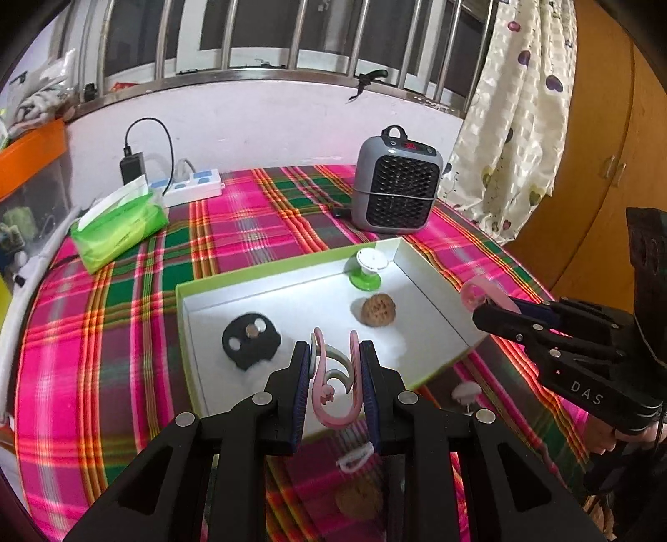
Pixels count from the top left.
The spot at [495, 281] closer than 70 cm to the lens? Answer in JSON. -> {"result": true}
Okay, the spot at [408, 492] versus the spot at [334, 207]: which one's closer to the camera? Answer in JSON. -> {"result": "spot at [408, 492]"}
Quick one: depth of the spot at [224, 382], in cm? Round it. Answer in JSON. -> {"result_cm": 17}
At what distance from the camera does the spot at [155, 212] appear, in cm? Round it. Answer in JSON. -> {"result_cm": 26}
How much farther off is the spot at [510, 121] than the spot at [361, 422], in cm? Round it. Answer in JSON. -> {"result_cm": 33}
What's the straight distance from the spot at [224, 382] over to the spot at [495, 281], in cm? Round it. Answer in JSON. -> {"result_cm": 36}
